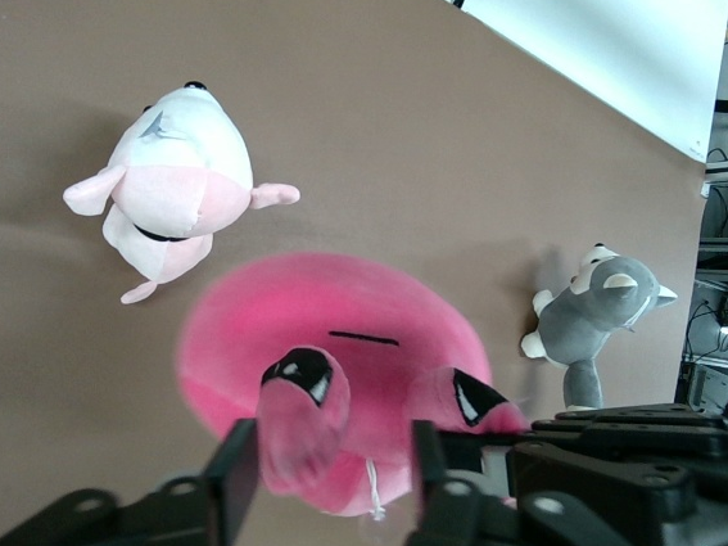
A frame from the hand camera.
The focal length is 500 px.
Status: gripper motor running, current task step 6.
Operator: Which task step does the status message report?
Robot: The status message reports task step 6.
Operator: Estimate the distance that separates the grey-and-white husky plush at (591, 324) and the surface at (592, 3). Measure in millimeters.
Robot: 535
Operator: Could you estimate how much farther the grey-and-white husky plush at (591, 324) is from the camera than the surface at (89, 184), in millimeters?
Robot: 380
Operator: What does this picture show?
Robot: Three plush toys lie on a plain brown surface, with the black jaws of a gripper in the foreground near the pink one.
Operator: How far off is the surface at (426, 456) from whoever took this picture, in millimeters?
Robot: 135
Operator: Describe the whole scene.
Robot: A bright pink plush with black and white eyes on stalks sits by a black gripper on a brown surface. A white and pink plush with floppy ears lies to the upper left, and a grey and white plush with pointed ears lies to the right. A bright white panel fills the upper right corner, with dark equipment and cables along the right edge.
